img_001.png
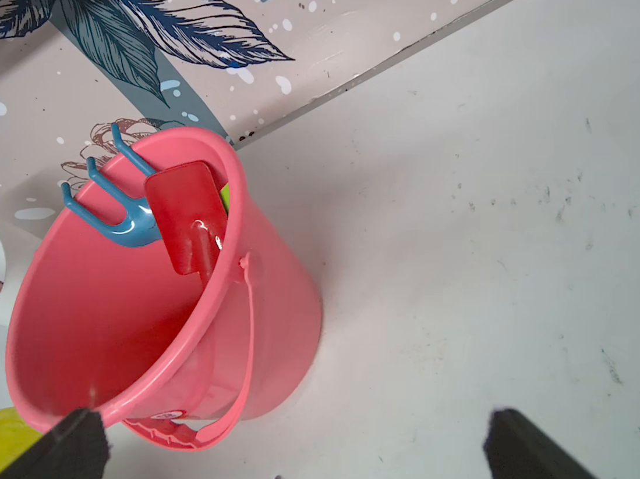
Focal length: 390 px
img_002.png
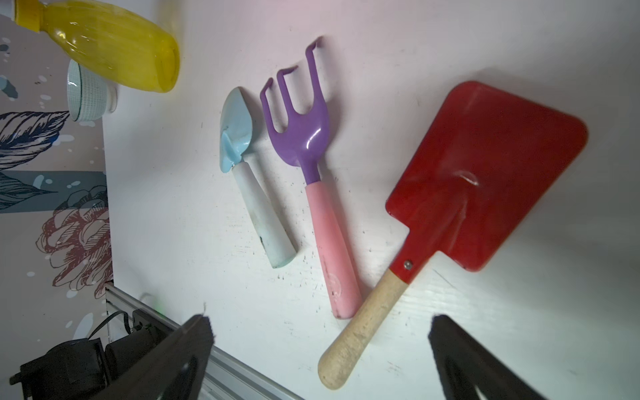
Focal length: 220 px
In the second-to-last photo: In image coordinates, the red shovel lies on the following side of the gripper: left.
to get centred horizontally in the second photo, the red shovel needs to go left.
